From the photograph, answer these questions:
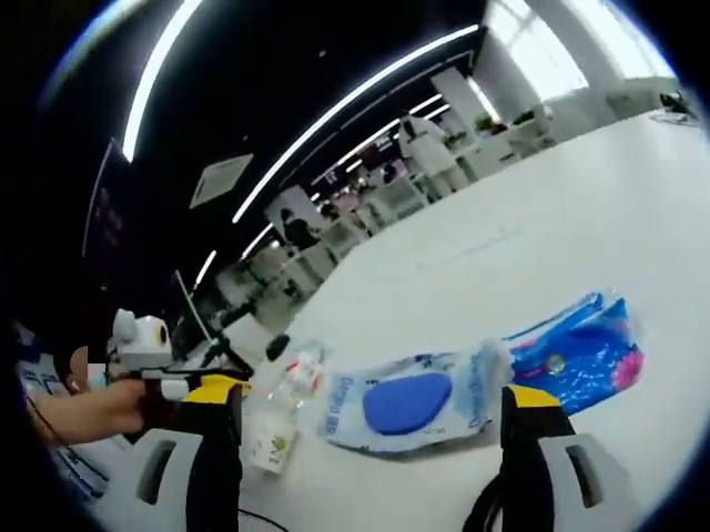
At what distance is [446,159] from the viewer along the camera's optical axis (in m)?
2.284

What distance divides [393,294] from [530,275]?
0.288 metres

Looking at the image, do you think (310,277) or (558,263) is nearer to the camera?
(558,263)

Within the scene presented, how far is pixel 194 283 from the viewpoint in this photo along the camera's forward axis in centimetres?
416.6

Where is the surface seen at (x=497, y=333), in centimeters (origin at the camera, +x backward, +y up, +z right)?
(-23.6, -6.4, 15.0)

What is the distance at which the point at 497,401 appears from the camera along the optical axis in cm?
16.6

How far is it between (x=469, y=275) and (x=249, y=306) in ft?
16.823

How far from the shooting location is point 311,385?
35.8 centimetres

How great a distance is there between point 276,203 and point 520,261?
17.207 feet

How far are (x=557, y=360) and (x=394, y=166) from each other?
310.3 cm

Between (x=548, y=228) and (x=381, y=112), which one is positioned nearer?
(x=548, y=228)

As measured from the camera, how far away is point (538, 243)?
0.304 meters

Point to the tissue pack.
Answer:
[582, 355]

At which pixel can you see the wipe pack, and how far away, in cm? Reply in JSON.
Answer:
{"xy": [405, 401], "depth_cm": 22.3}

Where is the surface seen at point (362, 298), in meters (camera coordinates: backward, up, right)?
(-0.579, -0.052, -0.012)

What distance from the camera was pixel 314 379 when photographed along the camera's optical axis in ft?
1.202

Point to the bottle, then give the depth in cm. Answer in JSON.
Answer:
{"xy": [277, 416], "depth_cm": 26.3}

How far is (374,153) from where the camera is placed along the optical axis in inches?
117.85

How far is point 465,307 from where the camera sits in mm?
313

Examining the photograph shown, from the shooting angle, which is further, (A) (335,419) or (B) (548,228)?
(B) (548,228)
